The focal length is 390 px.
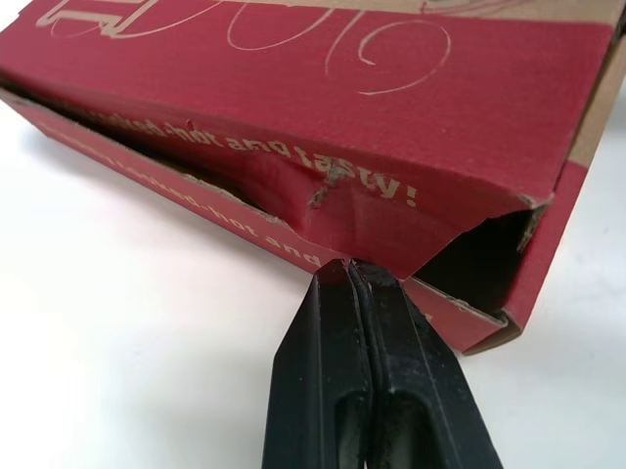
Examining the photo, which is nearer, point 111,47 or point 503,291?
point 503,291

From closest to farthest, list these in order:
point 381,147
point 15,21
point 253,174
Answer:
1. point 381,147
2. point 253,174
3. point 15,21

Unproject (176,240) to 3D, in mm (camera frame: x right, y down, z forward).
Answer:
(-51, 2, 143)

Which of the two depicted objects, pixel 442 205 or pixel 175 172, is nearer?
pixel 442 205

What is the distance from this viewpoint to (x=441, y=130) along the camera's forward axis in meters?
0.07

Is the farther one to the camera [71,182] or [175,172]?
[71,182]

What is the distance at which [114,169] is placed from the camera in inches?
6.28

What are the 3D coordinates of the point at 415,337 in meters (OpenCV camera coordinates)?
(0.018, 0.018, 0.067)

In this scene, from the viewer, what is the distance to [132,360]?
122 mm

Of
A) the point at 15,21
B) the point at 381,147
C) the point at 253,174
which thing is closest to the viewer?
the point at 381,147

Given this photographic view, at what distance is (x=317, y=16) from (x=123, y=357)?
0.379ft

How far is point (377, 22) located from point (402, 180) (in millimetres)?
40

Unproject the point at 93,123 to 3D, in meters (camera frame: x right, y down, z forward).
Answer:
(-0.079, -0.040, 0.135)

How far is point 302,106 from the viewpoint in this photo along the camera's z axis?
82 mm

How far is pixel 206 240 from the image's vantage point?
140 mm

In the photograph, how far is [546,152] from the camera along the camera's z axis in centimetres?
6.1

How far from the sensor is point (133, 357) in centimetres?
12.2

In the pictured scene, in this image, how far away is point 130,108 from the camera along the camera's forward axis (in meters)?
0.11

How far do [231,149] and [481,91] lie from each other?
5.9 centimetres

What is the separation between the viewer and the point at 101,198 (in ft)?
0.52

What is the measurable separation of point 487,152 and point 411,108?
1.7cm

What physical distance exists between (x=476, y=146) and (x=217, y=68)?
6.7 centimetres

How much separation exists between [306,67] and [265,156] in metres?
0.02
